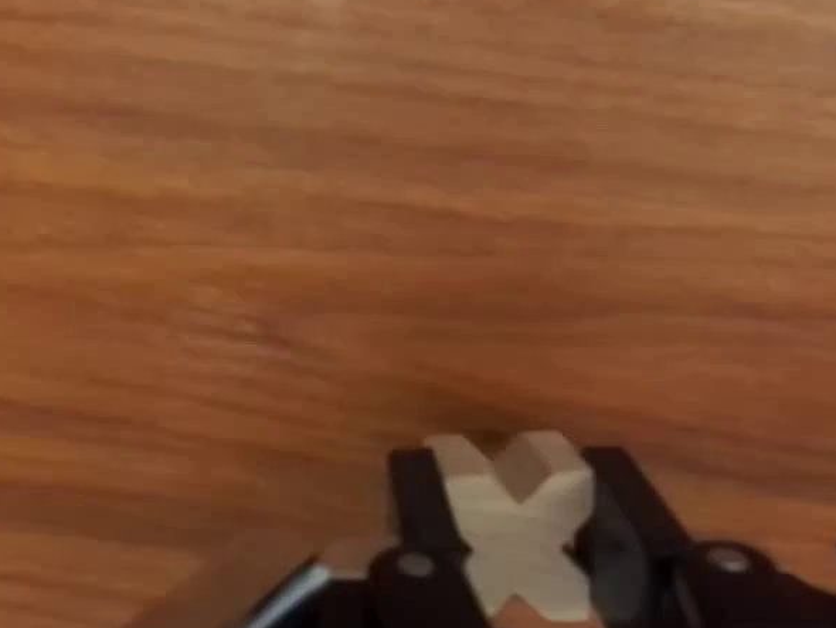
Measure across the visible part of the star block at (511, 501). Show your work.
Physical size ≈ 2.7 cm
Edges: (509, 442), (516, 598)
Apparent size = √((516 - 509)² + (598 - 442)²) = 156 px
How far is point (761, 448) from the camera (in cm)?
19.4
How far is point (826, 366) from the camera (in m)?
0.190
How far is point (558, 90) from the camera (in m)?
0.180
